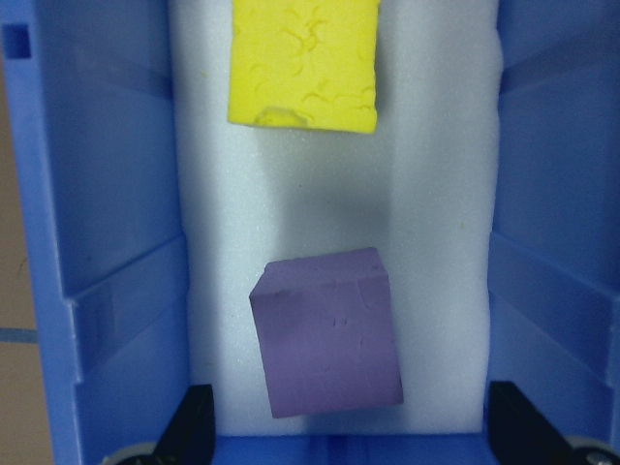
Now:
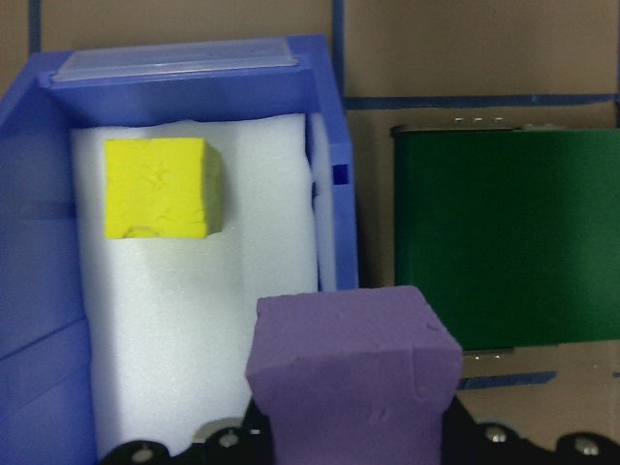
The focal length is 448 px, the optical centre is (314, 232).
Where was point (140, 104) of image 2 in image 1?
out of view
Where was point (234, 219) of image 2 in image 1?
[388, 116]
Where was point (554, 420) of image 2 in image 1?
out of view
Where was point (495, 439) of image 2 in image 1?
on the gripper
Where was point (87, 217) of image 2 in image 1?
[189, 101]
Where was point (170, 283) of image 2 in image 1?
[294, 199]
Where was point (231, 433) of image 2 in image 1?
on the gripper
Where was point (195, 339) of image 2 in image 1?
hidden
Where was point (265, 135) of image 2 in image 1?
out of view
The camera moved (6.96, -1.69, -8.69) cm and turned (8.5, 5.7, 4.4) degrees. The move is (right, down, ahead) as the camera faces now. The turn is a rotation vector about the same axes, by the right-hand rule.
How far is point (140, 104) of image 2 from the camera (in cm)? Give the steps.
Match in image 1: out of view, so can't triangulate
Estimated depth ≈ 30.7 cm
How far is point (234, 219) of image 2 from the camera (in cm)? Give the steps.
Match in image 1: (388, 116)
Lens distortion: small
Corrected for the turn = (388, 116) rotated by (-8.5, -5.7, -4.4) degrees = (335, 182)
Parallax in x = 335 - 234 = 101 px
Pixels from centre = 335 - 314 = 21 px
Depth = (focal length * move right - pixels from centre * move ahead) / parallax = (448 * 6.96 - 21 * (-8.69)) / 101 = (3118.08 - (-182.49)) / 101 = 3300.57 / 101 = 32.7 cm
